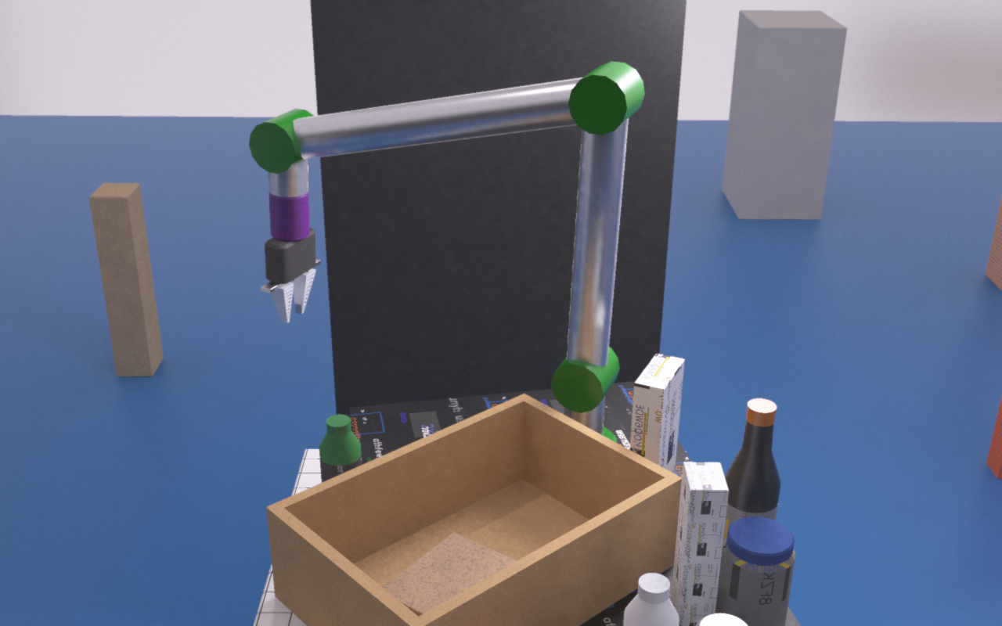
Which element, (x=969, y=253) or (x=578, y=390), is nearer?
(x=578, y=390)

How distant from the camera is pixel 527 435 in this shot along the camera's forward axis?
4.655ft

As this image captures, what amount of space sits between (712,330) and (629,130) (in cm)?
187.0

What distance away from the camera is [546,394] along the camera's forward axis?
1.665 metres

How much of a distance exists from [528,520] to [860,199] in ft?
11.938

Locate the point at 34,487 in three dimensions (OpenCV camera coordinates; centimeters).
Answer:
(-111.7, 41.8, 265.0)

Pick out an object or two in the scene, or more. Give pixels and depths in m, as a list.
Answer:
- jar (756, 571): 1.107 m

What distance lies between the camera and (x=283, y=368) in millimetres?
3216

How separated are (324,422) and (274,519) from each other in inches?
69.65

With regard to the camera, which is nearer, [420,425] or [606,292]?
[606,292]

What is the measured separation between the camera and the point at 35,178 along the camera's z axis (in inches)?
188.73

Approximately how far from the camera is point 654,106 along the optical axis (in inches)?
65.83

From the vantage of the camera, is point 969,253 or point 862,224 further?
point 862,224

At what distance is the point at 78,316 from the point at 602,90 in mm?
2714

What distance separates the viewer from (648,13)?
1.614 metres

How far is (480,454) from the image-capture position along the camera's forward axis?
138.0 cm

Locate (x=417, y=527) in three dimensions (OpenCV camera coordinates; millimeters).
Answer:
(-101, 261, 1344)

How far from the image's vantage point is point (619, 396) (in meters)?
1.663
